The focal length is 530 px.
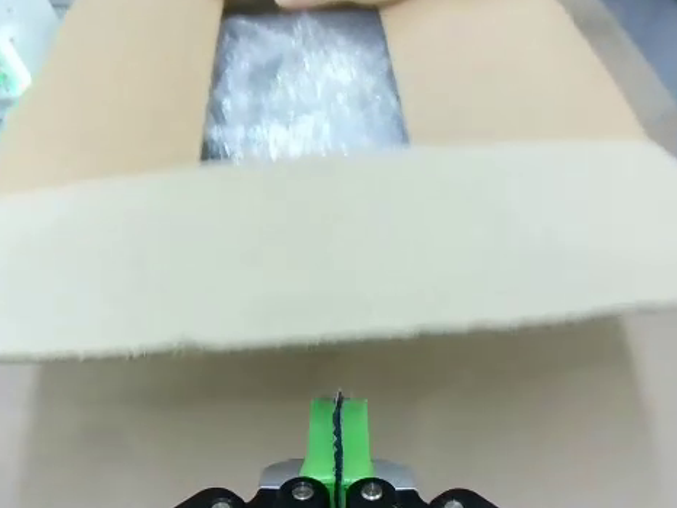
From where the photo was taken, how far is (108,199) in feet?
0.669

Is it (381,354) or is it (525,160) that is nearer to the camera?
(525,160)

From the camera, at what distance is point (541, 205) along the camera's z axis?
7.04 inches

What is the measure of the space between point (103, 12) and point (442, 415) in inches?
13.62

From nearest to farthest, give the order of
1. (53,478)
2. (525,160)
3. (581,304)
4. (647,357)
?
(581,304)
(525,160)
(53,478)
(647,357)

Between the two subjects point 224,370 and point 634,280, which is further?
point 224,370

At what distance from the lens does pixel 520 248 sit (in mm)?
155

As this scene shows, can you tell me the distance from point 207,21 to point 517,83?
190 mm

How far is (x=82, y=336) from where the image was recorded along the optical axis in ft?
0.418

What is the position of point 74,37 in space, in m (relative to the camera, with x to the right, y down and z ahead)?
(-0.176, -0.150, 0.307)

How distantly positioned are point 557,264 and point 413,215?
0.051 m

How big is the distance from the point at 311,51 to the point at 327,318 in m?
0.216

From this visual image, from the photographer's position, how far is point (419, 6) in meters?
0.311

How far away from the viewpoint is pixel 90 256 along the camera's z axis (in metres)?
0.164

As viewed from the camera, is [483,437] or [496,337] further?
[496,337]

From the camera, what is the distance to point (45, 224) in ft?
0.622

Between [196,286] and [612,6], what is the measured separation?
111.62 inches

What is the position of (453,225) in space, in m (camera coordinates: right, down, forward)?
(0.037, -0.009, 0.168)

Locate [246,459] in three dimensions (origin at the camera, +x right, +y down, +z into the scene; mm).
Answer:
(-47, 107, 258)

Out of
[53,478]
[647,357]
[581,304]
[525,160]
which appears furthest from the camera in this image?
[647,357]

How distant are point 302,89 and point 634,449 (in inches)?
10.71

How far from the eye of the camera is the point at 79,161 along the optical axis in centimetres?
23.4

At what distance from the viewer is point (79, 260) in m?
0.162
